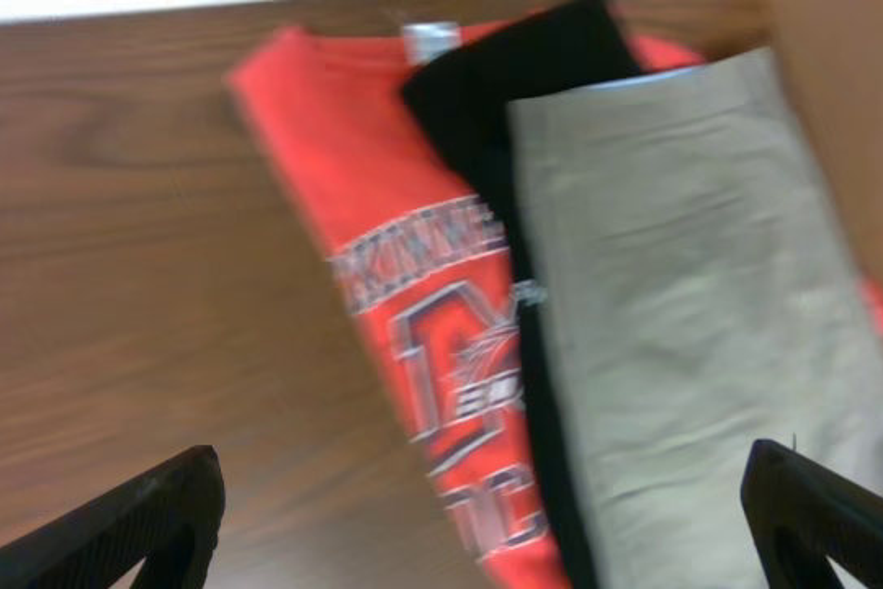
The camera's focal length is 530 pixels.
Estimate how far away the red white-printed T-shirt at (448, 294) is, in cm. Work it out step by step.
Real span ≈ 10.7 cm
Edge pixels: (364, 338), (507, 265)
Span in the image = √((507 − 364)² + (338 − 265)²) = 161 px
Depth = focal length × real span ÷ span in the image = 530 × 10.7 ÷ 161 = 35.2 cm
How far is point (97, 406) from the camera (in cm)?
30.8
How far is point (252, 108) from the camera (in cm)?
34.1
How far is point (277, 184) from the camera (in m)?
0.350
